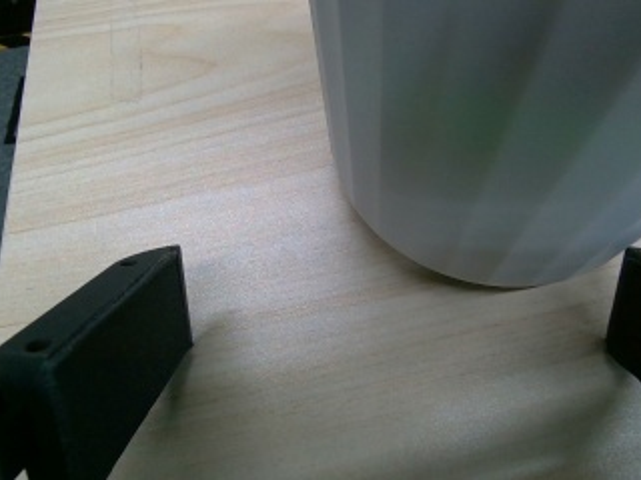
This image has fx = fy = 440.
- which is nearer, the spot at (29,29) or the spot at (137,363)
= spot at (137,363)
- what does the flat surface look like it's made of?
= it looks like light-coloured wood.
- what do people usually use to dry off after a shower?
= a towel
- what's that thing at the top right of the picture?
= it's a smooth, pale grey rounded container, like a cup or pot.
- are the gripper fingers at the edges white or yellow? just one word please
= black
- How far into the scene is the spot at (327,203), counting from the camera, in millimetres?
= 118
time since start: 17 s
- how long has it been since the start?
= 17 seconds
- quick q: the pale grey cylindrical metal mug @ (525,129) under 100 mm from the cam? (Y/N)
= Y
